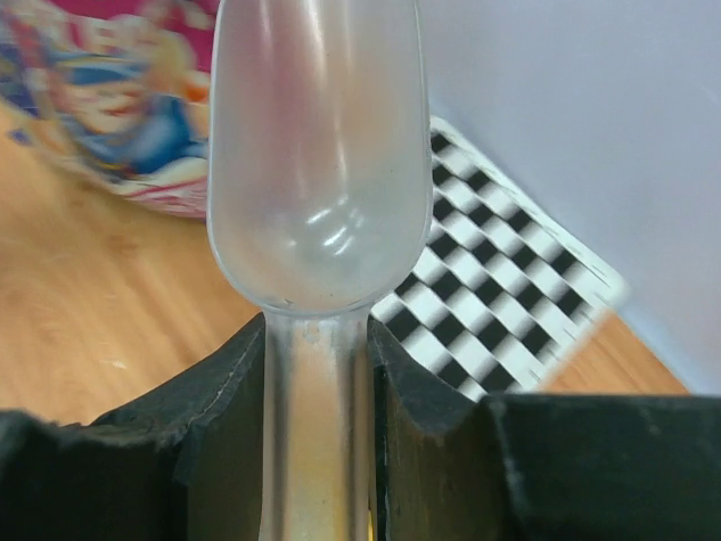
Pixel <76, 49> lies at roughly 28.5 cm from the camera.
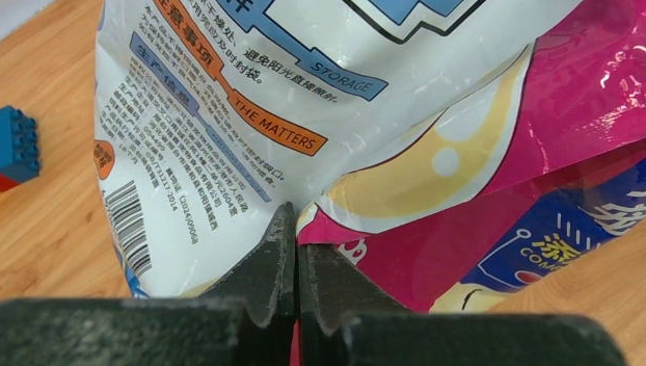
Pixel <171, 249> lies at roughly 15.5 cm from the camera.
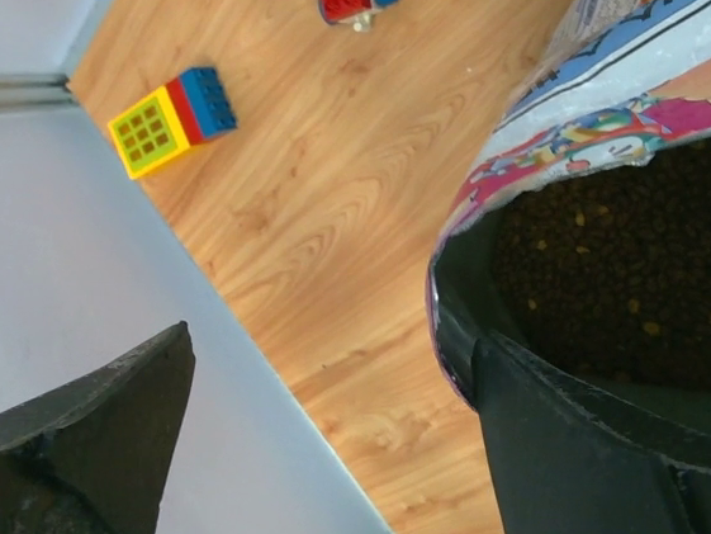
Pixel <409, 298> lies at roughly 50.9 cm from the camera.
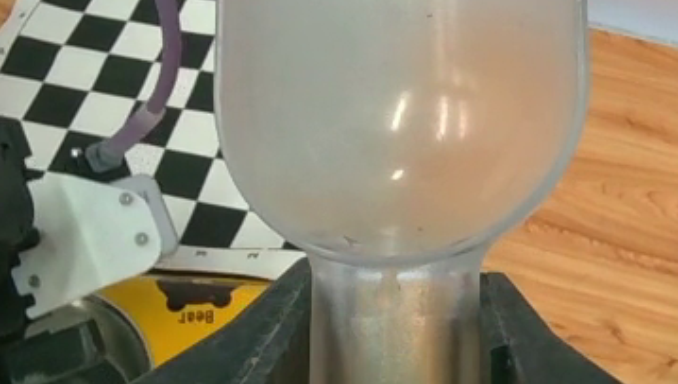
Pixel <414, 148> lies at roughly 11.8 cm from the camera.
